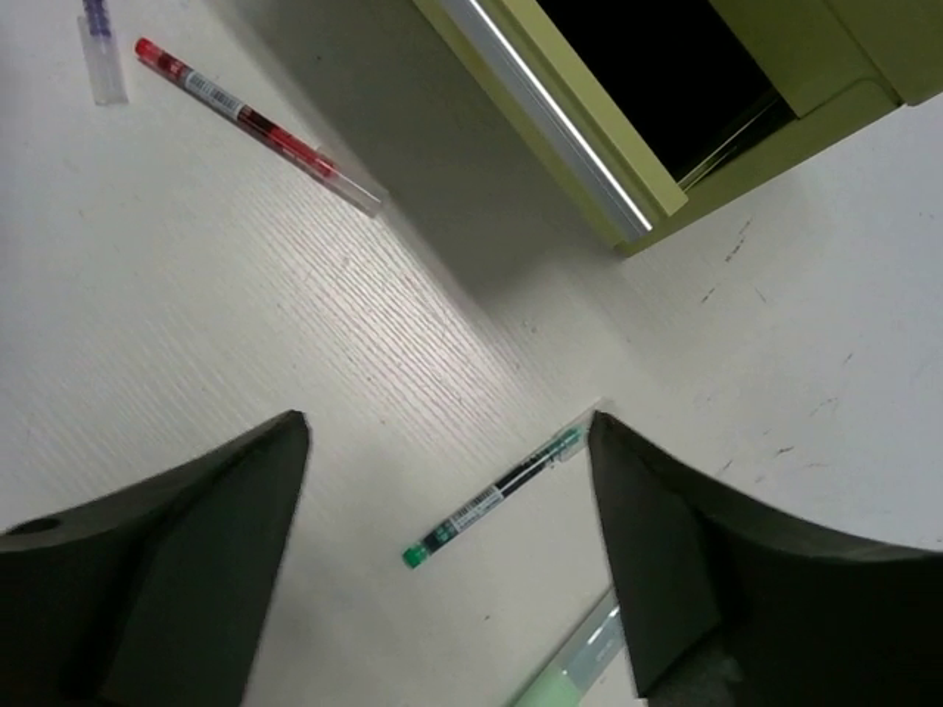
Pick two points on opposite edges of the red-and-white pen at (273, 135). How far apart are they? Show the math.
True size ~ 14.2 cm
Edges: (136, 43), (379, 207)
Apparent size = sqrt((379 - 136)**2 + (207 - 43)**2) = 293 px
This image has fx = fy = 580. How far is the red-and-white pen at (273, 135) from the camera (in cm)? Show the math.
Distance from the camera = focal length * true size / apparent size = 580 * 14.2 / 293 = 28.1 cm
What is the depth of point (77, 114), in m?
0.279
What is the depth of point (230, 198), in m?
0.292
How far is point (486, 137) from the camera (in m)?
0.328
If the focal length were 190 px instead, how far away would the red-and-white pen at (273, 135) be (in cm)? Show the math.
Distance from the camera = focal length * true size / apparent size = 190 * 14.2 / 293 = 9.2 cm
